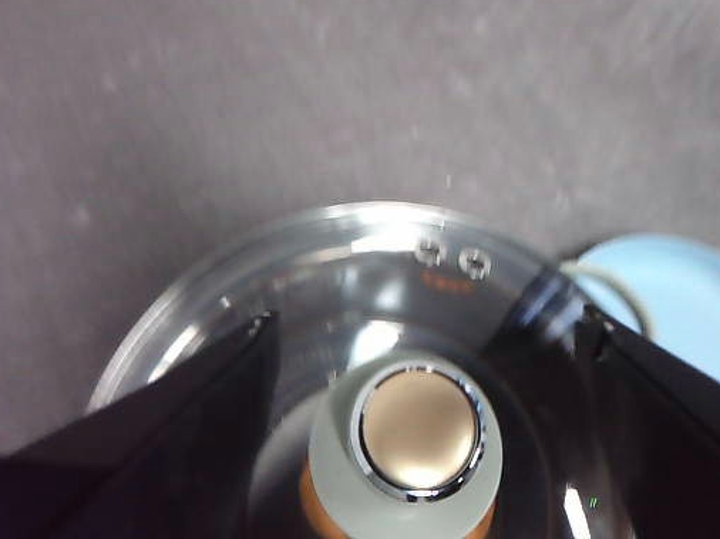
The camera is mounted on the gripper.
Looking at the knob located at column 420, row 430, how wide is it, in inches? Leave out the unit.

1.5

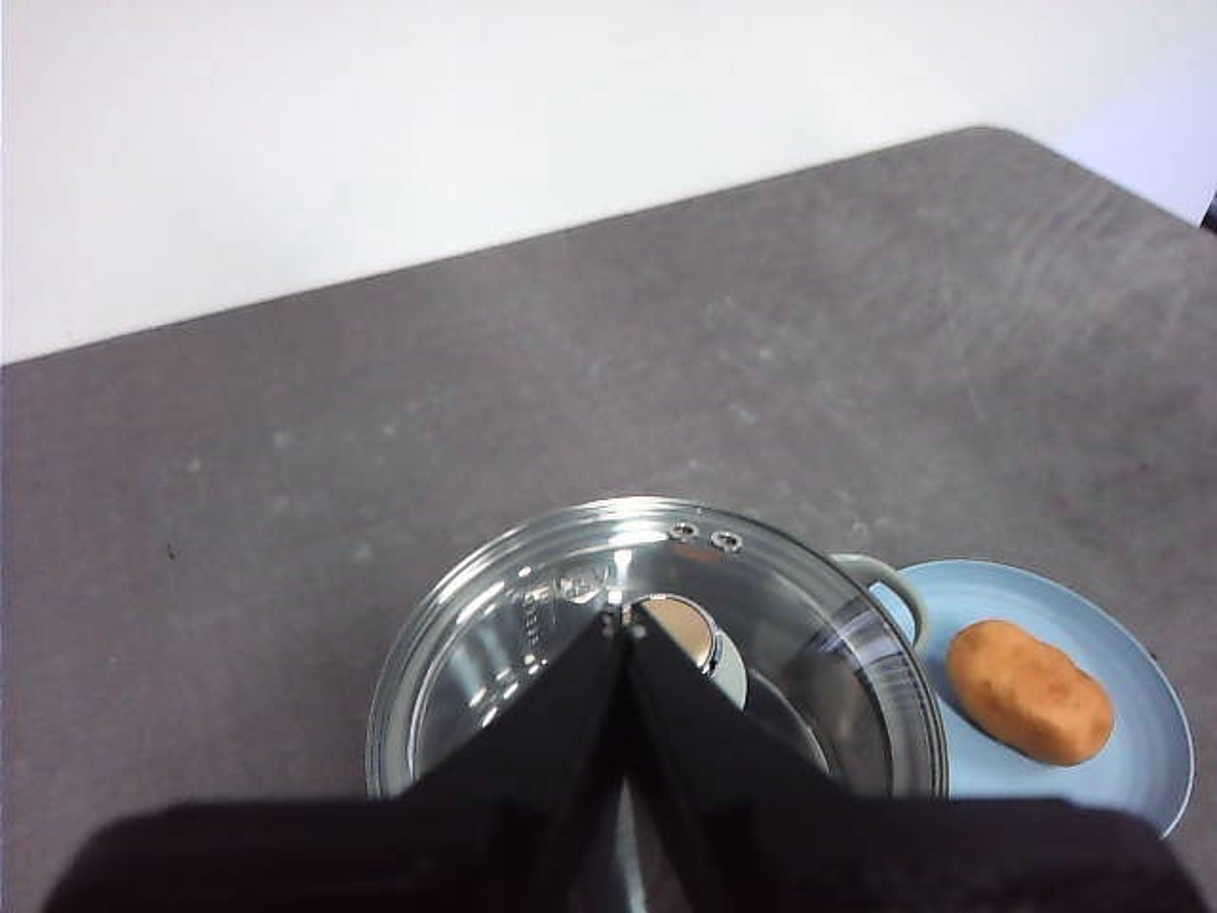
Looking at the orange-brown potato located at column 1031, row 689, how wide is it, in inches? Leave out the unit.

2.4

